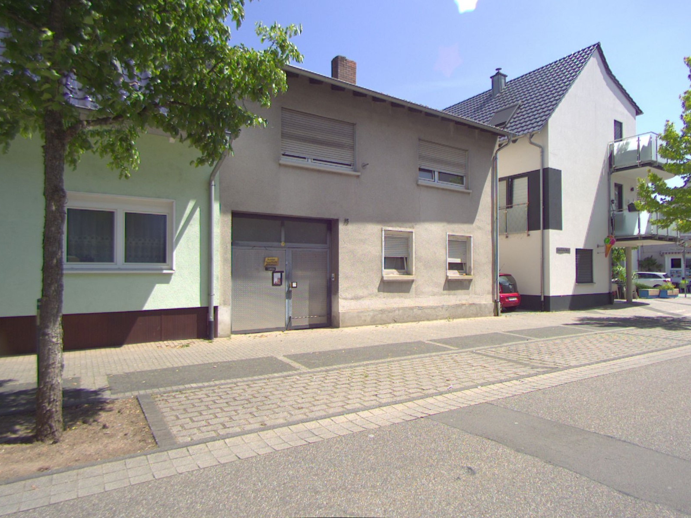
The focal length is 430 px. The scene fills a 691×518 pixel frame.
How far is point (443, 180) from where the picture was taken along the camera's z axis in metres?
13.6

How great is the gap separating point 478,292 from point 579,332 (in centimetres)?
414

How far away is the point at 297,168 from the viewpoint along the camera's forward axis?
10502 millimetres

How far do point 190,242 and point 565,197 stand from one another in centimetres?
1488

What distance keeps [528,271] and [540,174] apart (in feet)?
12.1

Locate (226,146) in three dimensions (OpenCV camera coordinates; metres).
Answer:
(-1.58, -1.43, 5.63)

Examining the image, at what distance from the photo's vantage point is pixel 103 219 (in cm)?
824

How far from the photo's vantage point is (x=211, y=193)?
9.23 meters

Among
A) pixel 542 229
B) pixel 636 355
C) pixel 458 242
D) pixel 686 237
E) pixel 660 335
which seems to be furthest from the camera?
pixel 686 237

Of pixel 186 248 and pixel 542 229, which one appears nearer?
pixel 186 248

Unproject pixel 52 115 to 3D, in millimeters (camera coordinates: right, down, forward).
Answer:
(-2808, -1316, 4053)

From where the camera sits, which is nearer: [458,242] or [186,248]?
[186,248]

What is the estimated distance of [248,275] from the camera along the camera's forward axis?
10.1m

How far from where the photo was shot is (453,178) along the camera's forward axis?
15969mm

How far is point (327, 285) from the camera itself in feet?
37.3

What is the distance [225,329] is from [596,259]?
651 inches

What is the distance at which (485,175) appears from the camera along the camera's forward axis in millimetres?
14533

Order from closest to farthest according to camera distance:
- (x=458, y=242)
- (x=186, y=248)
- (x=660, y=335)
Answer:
(x=186, y=248)
(x=660, y=335)
(x=458, y=242)

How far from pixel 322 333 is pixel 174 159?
482cm

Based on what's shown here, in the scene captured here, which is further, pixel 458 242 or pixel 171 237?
pixel 458 242

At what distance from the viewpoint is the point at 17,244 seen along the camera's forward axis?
7.34 meters

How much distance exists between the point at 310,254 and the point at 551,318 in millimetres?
7803

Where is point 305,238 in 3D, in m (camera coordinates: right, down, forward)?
(-1.03, -0.51, 11.06)
